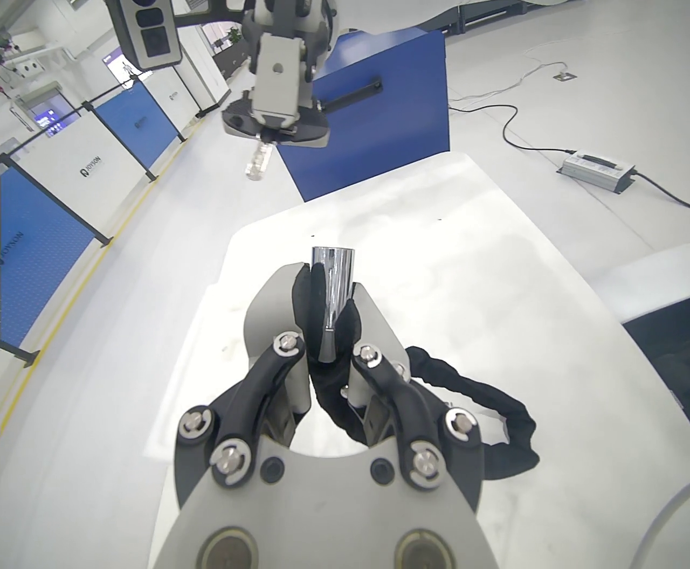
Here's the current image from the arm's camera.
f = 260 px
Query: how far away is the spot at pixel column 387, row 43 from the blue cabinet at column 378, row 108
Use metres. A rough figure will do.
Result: 0.12 m.
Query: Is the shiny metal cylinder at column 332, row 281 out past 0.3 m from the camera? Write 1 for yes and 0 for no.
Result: 0
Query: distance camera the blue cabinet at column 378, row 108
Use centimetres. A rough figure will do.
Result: 56 cm.
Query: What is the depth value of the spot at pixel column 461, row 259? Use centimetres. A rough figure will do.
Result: 39 cm.
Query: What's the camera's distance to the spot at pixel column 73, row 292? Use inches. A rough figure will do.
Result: 95 in.
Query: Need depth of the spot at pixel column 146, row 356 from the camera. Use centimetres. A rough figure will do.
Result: 146 cm.
